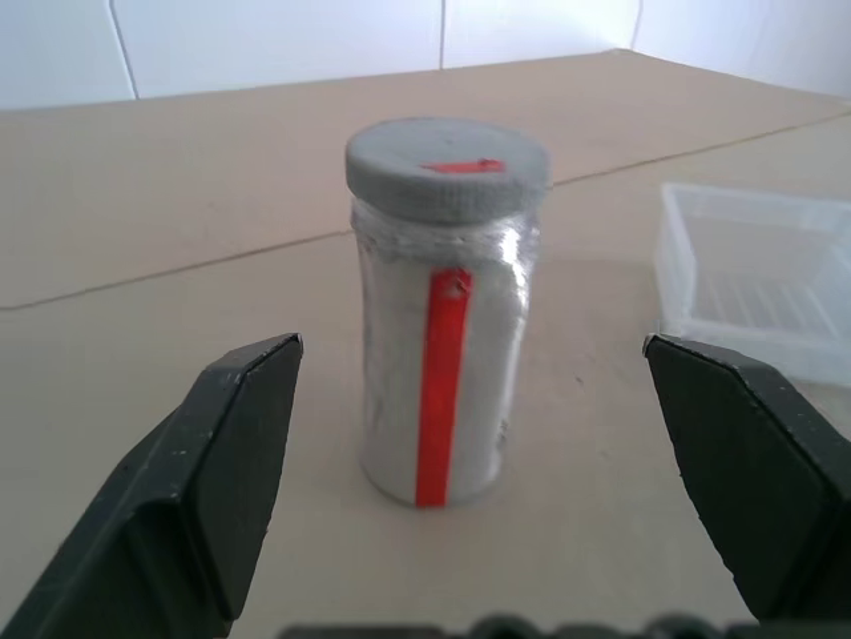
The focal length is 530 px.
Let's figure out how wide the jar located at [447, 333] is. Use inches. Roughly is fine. Something like 2 inches.
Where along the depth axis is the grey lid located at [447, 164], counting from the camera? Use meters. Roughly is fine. 0.13 meters from the camera.
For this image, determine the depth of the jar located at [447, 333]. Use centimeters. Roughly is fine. The camera is 14 centimeters from the jar located at [447, 333].
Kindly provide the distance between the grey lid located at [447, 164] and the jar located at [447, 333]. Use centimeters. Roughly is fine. They're about 4 centimeters apart.
